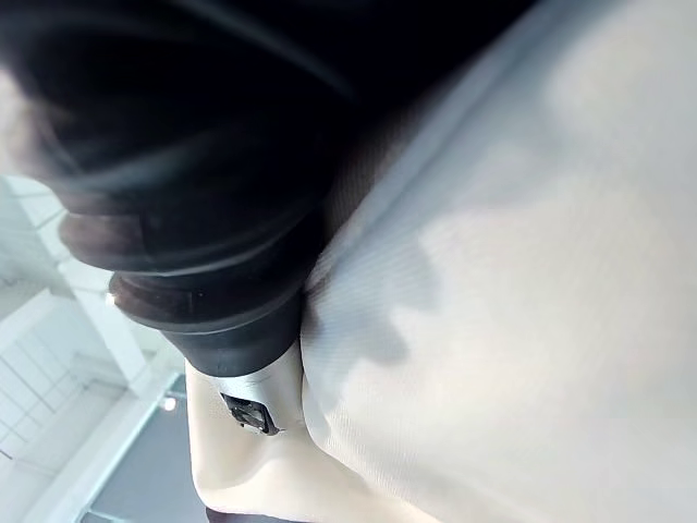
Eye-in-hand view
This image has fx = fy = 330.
Taking depth into account, pixel (624, 505) and pixel (382, 452) are 0.051 m apart.
Taking depth into account, pixel (398, 193) and pixel (298, 367) are 0.052 m apart.
Taking depth into account, pixel (389, 432) and pixel (490, 306) are 0.039 m apart.
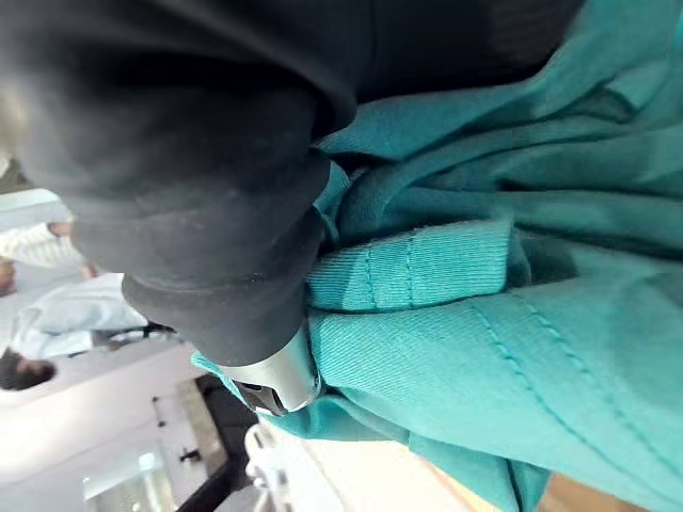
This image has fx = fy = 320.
Taking depth into account, pixel (512, 436) and pixel (312, 294) are 0.054 m apart.
Taking depth into account, pixel (537, 386) and pixel (434, 57) are 0.069 m apart.
Taking depth into account, pixel (612, 168) and pixel (375, 207) are 0.061 m apart.
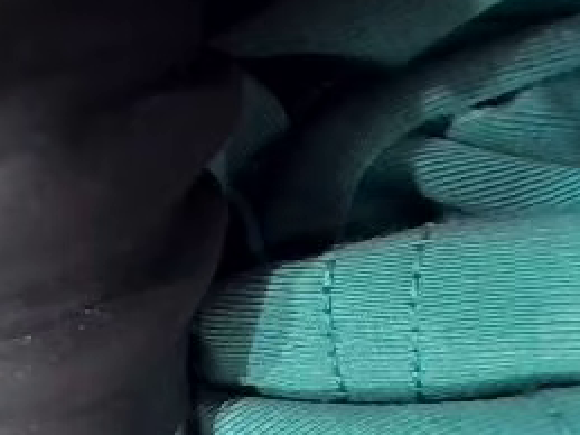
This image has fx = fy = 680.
Taking depth into account, pixel (469, 341) and pixel (63, 371) are 0.038 m apart.
Taking depth into account, pixel (520, 50) and pixel (126, 411) are 0.056 m apart.
Taking depth into account, pixel (352, 364) and pixel (576, 375) are 0.021 m apart.
